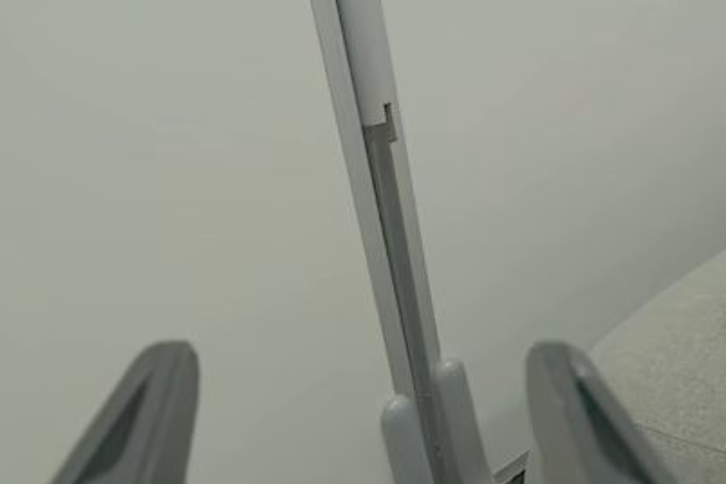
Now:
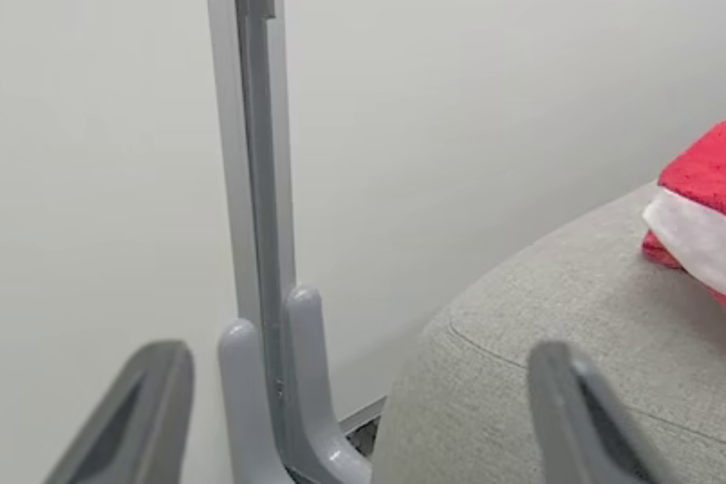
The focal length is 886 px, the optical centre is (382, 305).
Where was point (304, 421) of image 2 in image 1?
[463, 478]
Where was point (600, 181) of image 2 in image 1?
[718, 218]
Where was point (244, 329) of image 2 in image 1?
[401, 403]
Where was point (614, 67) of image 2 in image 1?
[717, 112]
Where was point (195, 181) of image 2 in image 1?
[347, 285]
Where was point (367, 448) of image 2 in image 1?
out of view
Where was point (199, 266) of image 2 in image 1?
[358, 354]
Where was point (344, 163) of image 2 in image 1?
[470, 247]
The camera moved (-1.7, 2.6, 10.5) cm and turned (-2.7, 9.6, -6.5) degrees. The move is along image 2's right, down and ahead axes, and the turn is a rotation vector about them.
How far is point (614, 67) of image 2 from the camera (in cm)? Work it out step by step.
Same point in image 1: (717, 112)
Lens distortion: small
Corrected for the turn = (717, 112) rotated by (2.7, -9.6, 6.5) degrees = (580, 108)
Disparity in y = 108 − 67 = 41 px
Pixels from centre = 108 − 305 = -197 px
Depth = (focal length × move down − pixels from centre × move ahead) / disparity = (886 × 2.6 − (-197) × 10.5) / 41 = (2303.6 − (-2068.5)) / 41 = 4372.1 / 41 = 106.6 cm
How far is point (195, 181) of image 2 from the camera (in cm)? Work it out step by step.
Same point in image 1: (347, 285)
Lens distortion: small
Corrected for the turn = (347, 285) rotated by (2.7, -9.6, 6.5) degrees = (201, 230)
Disparity in y = 230 − 181 = 49 px
Pixels from centre = 230 − 305 = -75 px
Depth = (focal length × move down − pixels from centre × move ahead) / disparity = (886 × 2.6 − (-75) × 10.5) / 49 = (2303.6 − (-787.5)) / 49 = 3091.1 / 49 = 63.1 cm
